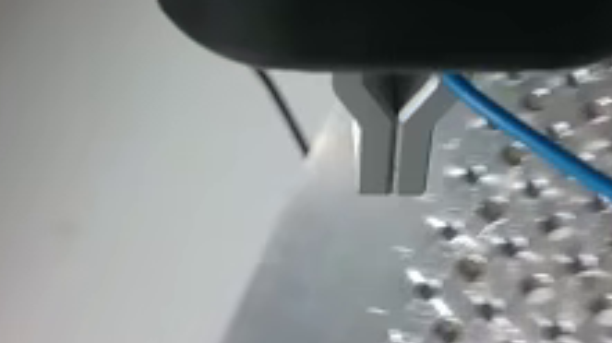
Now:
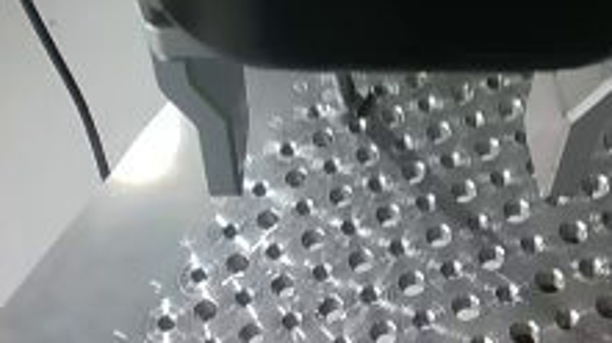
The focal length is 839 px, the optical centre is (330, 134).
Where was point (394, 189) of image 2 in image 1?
out of view
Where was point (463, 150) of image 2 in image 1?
out of view
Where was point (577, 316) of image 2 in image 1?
out of view
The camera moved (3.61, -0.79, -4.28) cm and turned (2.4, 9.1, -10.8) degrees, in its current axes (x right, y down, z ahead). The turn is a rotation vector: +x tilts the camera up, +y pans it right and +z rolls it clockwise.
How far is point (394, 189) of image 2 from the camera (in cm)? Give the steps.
Same point in image 1: out of view, so can't triangulate
Depth by eye ~ 30.5 cm
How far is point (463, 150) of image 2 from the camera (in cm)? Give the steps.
Same point in image 1: out of view, so can't triangulate
Depth by eye ~ 30.9 cm
